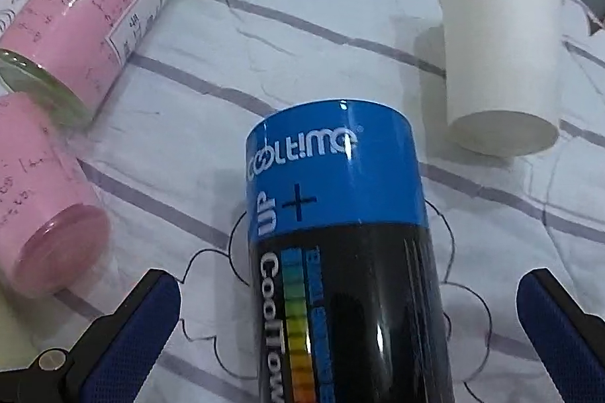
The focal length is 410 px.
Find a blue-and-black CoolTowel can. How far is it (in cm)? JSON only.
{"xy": [345, 282], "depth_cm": 10.9}
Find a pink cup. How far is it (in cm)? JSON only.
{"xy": [25, 196], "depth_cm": 11.7}
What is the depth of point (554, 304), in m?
0.09
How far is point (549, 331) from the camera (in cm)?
8.5
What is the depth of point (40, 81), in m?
0.14
